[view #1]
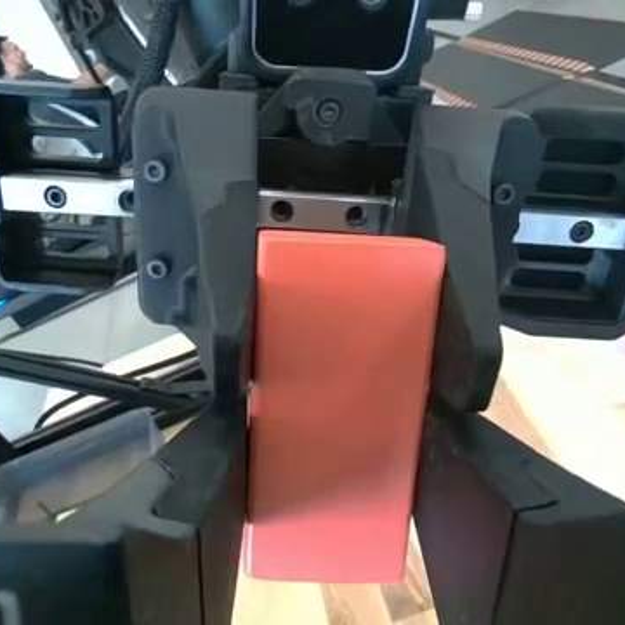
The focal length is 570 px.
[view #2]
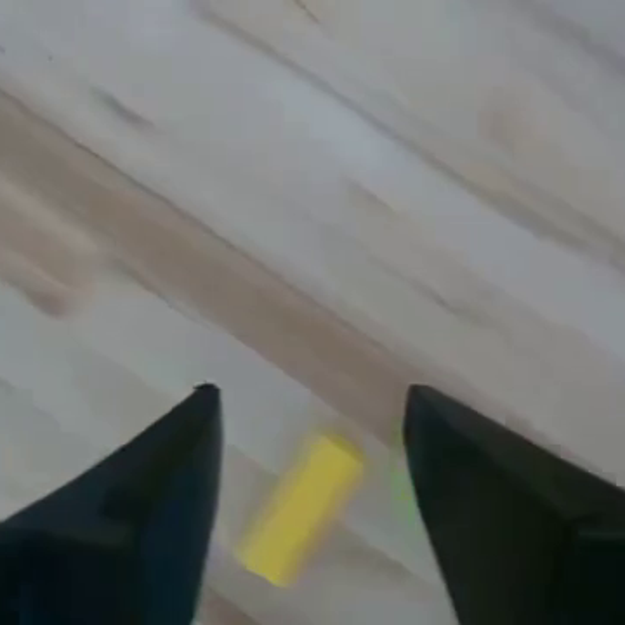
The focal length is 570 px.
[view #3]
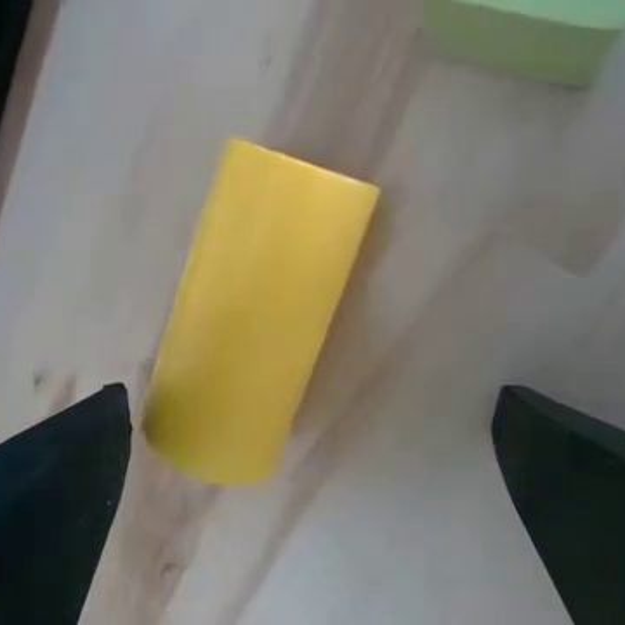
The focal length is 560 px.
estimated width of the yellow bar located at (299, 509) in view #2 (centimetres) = 3.1
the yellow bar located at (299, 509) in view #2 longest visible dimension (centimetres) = 7.6
